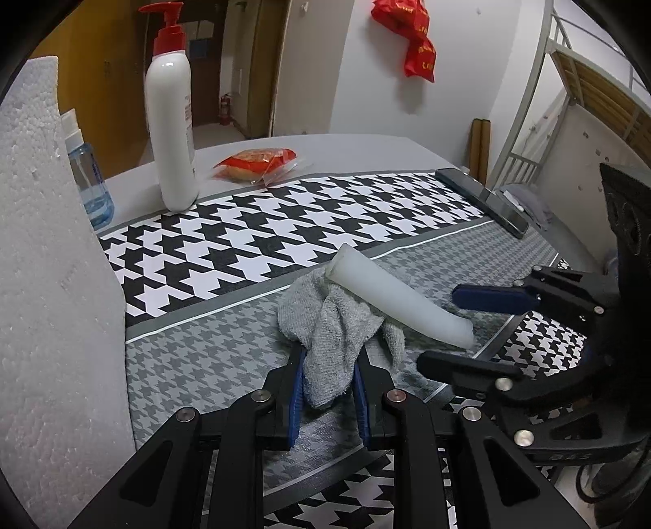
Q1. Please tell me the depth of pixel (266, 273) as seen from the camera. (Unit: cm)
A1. 16.5 cm

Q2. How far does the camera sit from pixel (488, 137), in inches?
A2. 62.3 in

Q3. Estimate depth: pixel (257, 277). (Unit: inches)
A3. 6.4 in

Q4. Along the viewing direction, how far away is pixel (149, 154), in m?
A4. 1.959 m

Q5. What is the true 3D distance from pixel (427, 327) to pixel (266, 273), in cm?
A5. 10.8 cm

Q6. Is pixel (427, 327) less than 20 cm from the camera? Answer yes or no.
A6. yes

